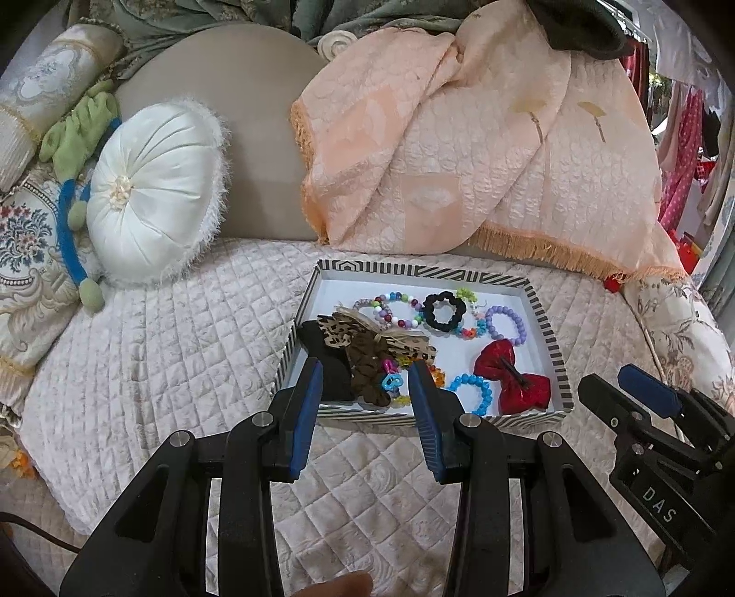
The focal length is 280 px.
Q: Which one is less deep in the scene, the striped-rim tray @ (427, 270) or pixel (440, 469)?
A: pixel (440, 469)
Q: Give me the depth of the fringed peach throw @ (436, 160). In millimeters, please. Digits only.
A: 402
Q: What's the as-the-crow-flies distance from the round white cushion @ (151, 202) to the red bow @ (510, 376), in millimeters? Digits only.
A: 597
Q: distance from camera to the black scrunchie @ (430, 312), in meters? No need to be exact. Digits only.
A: 0.37
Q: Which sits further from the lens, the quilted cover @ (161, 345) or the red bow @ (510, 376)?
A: quilted cover
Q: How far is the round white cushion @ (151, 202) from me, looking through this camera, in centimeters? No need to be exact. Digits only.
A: 36
